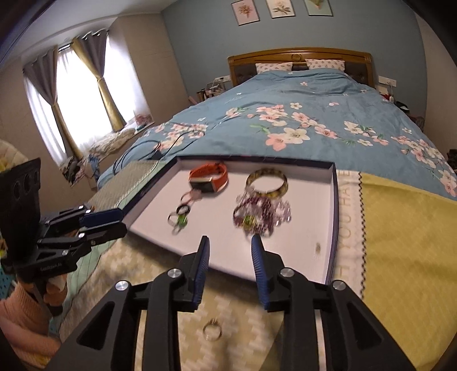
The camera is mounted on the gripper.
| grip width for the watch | 2.5 inches |
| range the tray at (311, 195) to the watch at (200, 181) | 6.5 inches |
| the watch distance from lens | 10.5 inches |
